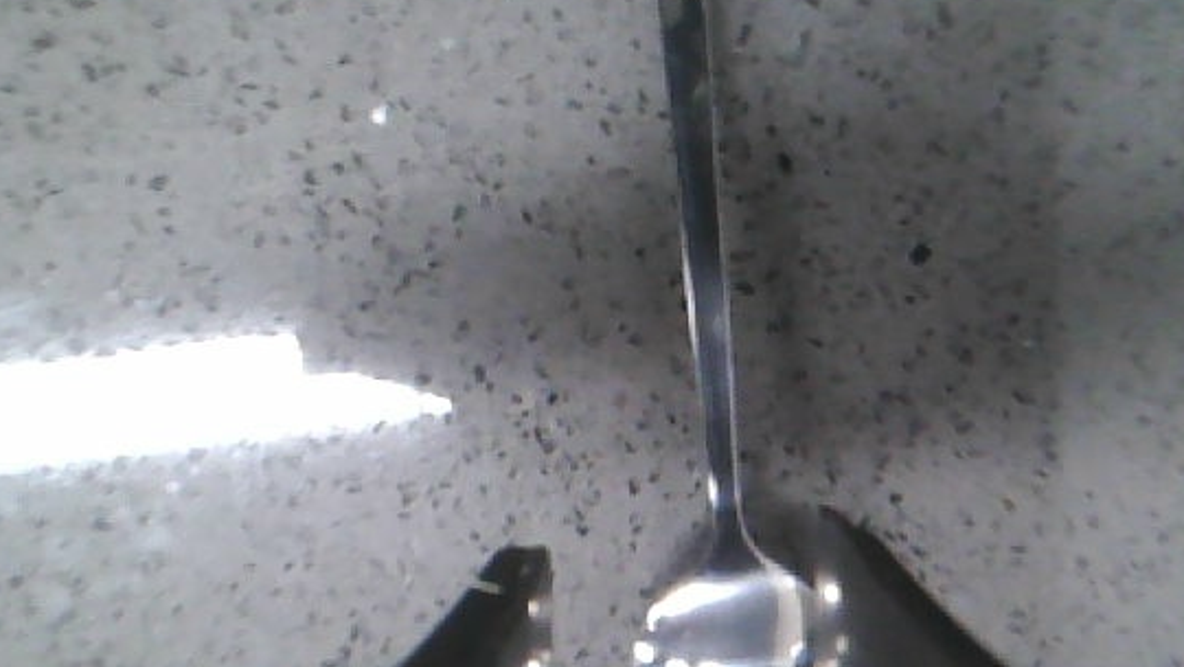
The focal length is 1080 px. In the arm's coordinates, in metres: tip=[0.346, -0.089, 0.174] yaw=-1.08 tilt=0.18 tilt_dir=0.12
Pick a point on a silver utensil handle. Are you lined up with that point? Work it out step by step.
Silver utensil handle: pixel (680, 47)
Spot straight below the gripper: (668, 447)
Offset right in the picture ≈ 0.004 m
Offset up in the picture ≈ 0.064 m
Picture right, in the arm's axes = (cos(yaw), sin(yaw)) = (cos(-1.08), sin(-1.08)) = (0.471, -0.882)
Picture up, in the arm's axes = (-sin(yaw), cos(yaw)) = (0.882, 0.471)
Move = offset right * picture right + offset up * picture up = 0.004 * (0.471, -0.882) + 0.064 * (0.882, 0.471) = (0.058, 0.027) m
Goal = tip + move = (0.346, -0.089) + (0.058, 0.027) = (0.404, -0.062) m
Length of the move = sqrt(0.058^2 + 0.027^2) = 0.064 m
Lined up (within 0.02 m)? 0.064 >= 0.02, so no
